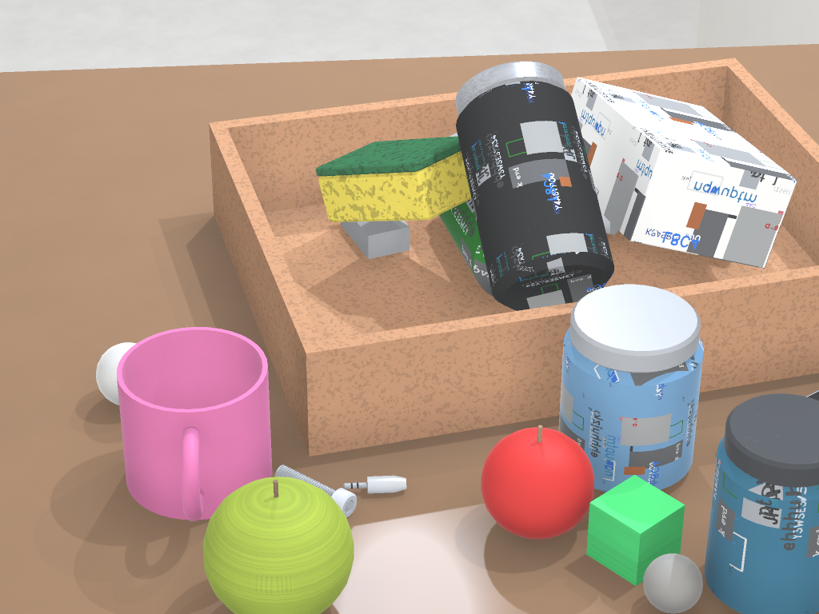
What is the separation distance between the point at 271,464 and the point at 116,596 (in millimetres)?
136

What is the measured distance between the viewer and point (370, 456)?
1.202 meters

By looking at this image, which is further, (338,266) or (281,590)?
(338,266)

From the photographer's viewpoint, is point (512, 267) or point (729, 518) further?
point (512, 267)

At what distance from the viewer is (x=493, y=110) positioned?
1.255m

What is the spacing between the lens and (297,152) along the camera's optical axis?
1424mm

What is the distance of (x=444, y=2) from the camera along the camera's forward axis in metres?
3.447

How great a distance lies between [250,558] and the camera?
40.62 inches

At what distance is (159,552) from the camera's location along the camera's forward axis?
3.697 feet

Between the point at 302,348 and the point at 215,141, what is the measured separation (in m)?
0.267

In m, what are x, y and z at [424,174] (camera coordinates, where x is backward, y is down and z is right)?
(-1.292, -0.086, 0.010)

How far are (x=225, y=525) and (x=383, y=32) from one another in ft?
7.781

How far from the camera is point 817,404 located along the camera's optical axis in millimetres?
1065

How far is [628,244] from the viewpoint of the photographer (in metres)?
1.407

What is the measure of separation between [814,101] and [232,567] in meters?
0.764

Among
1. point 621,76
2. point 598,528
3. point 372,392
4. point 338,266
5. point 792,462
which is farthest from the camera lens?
point 621,76

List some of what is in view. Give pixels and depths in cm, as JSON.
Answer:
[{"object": "jar", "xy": [633, 384], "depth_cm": 112.2}, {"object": "mug", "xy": [194, 442], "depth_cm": 110.2}]

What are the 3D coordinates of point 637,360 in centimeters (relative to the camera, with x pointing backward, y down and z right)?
(-111.6, 3.0, 12.7)
